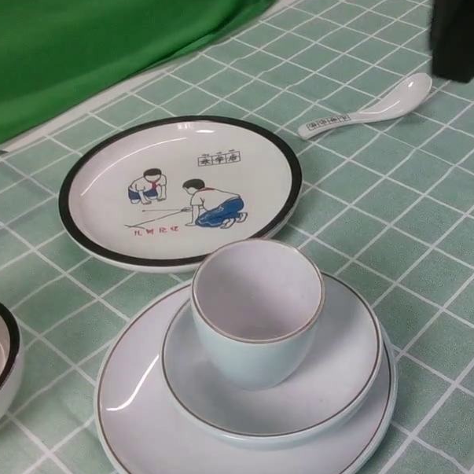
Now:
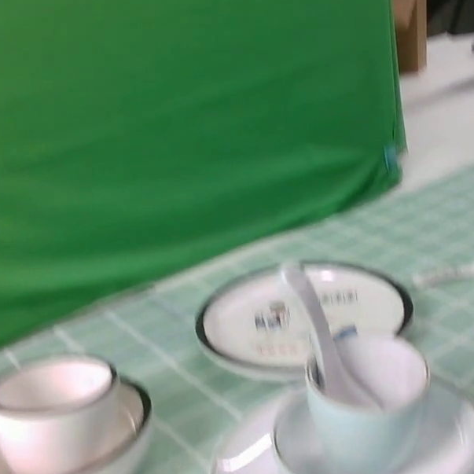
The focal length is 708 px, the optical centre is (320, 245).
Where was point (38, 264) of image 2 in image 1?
out of view
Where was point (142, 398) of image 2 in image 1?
[6, 320]
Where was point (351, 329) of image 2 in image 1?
[237, 201]
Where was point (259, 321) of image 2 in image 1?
[132, 194]
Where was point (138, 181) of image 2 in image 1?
out of view
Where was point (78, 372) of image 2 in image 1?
out of view
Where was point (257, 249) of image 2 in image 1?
[121, 93]
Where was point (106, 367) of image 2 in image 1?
out of view
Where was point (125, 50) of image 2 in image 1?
out of view
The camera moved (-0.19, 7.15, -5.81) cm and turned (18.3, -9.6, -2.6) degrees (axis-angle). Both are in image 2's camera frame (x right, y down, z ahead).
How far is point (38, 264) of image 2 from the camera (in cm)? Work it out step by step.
Match in image 1: out of view, so can't triangulate
Depth ≈ 65.7 cm
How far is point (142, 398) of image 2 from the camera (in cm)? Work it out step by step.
Match in image 1: (6, 320)
Lens distortion: small
With the camera's turn undone = (6, 320) rotated by (-18.3, 9.6, 2.6) degrees = (112, 541)
Shift in y = 541 - 398 = 143 px
Pixels from centre = 541 - 245 = 296 px
Depth = (focal length · move down - pixels from centre · move ahead) / shift = (708 · 7.15 - 296 · (-5.81)) / 143 = (5062.2 - (-1719.76)) / 143 = 6781.96 / 143 = 47.4 cm
